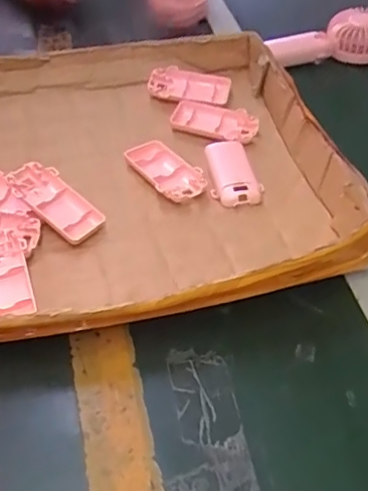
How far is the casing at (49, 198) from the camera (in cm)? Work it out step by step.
Opposite edges: (20, 167), (91, 235)
True size ≈ 9.1 cm
Apparent size = √((91 − 20)² + (235 − 167)²) = 98 px
Focal length ≈ 570 px
Distance = focal length × true size ÷ apparent size = 570 × 9.1 ÷ 98 = 52.9 cm
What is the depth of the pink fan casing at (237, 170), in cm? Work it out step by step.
Opposite edges: (228, 140), (239, 205)
True size ≈ 6.8 cm
Apparent size = √((239 − 228)² + (205 − 140)²) = 66 px
Distance = focal length × true size ÷ apparent size = 570 × 6.8 ÷ 66 = 58.7 cm
